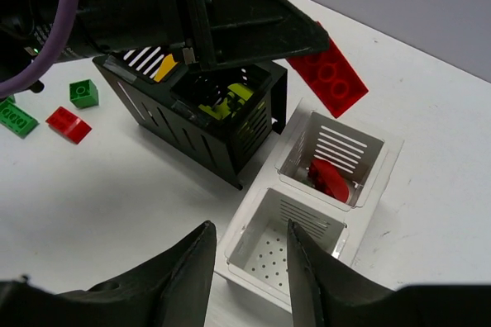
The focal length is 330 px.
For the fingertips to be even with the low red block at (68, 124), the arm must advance 28.1 cm.
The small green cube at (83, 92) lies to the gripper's left.
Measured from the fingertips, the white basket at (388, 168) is 19.1 cm away.
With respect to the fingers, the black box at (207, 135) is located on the left.
